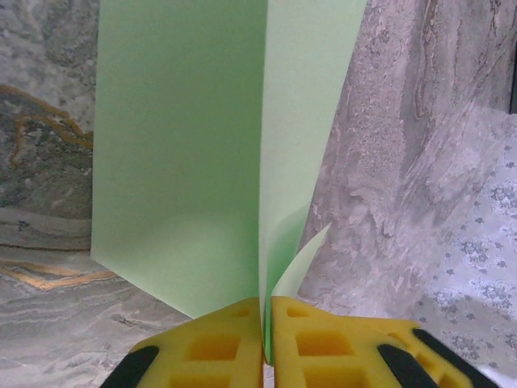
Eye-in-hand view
Relative to my fingers, the green sheet at (214, 116) is on my left.
To aim directly at the green sheet at (214, 116), the end effector must shift, in its own camera frame, up.
